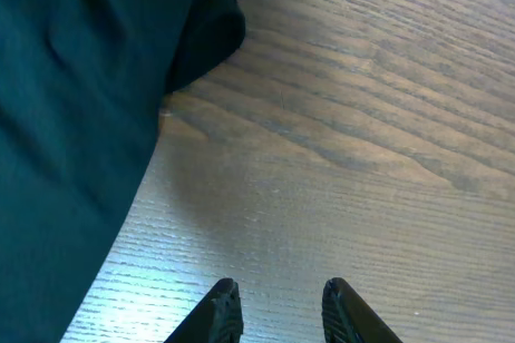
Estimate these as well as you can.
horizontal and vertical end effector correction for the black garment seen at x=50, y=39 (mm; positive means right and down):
-103, -54
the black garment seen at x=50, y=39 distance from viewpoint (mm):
160
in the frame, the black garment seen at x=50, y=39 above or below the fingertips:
above
